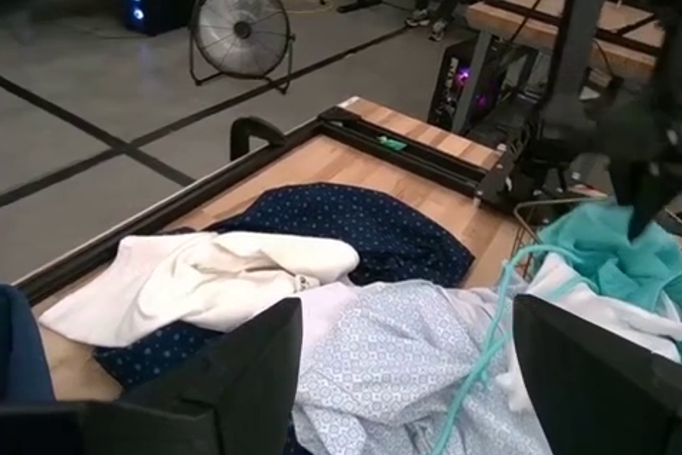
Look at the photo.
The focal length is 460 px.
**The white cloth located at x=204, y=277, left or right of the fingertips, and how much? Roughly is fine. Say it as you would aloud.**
one hundred seventy-four millimetres left

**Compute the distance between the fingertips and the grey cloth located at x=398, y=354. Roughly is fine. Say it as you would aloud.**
two hundred ninety-seven millimetres

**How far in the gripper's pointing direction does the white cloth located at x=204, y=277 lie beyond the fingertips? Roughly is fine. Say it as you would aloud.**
three hundred thirteen millimetres

